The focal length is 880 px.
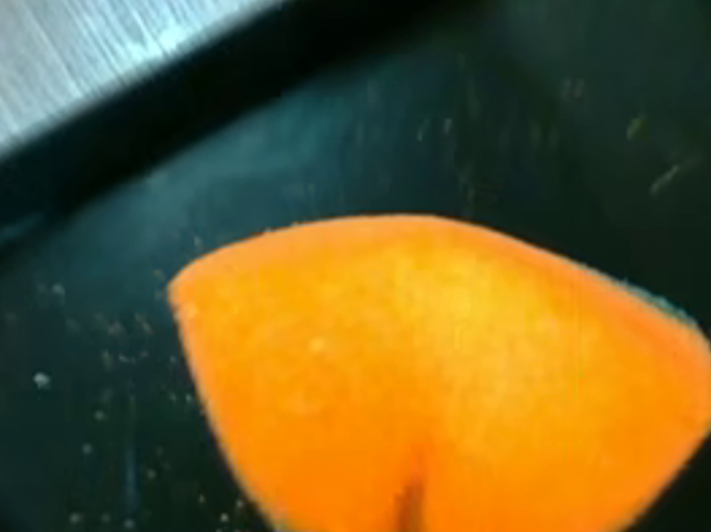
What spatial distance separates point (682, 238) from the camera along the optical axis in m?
0.227

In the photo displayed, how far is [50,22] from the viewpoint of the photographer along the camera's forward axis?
21.4 centimetres

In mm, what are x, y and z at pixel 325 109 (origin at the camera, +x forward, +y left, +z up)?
(218, 7, 39)

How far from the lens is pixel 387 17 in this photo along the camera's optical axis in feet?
0.706

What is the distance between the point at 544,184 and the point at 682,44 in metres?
0.056

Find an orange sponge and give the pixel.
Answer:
(452,387)

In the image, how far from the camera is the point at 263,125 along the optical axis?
216mm

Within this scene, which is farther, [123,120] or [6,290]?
[6,290]

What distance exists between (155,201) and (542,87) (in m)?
0.101

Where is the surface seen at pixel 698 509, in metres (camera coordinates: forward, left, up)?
(0.222, -0.089, -0.063)

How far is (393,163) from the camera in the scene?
0.219 meters

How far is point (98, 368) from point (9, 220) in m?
0.039

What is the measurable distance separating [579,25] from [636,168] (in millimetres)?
41

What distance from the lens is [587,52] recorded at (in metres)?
0.227

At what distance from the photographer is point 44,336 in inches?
8.15

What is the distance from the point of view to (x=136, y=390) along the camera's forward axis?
209 mm

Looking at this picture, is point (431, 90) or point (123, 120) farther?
point (431, 90)
